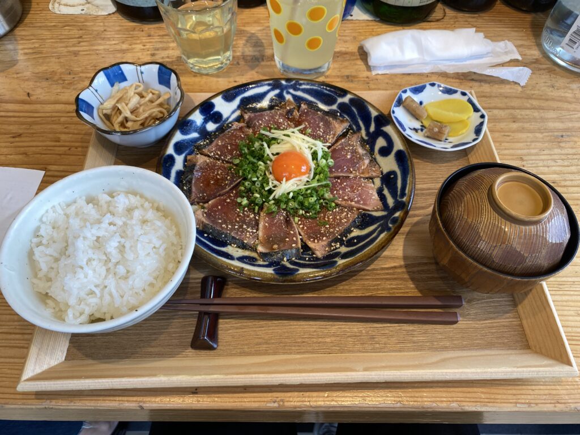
Question: Which one's nearer, the blue and white small bowl at (123, 79) or the wooden chopstick at (342, 300)?
Answer: the wooden chopstick

Question: how long is the white oval side dish at (433, 96)
Answer: 0.091 meters

Question: Figure out whether the white tissue paper at (443, 54) or the white rice bowl at (103, 256) is nearer the camera.
Answer: the white rice bowl

Question: wondering how long the white tissue paper at (443, 54) is
Answer: 0.186 meters

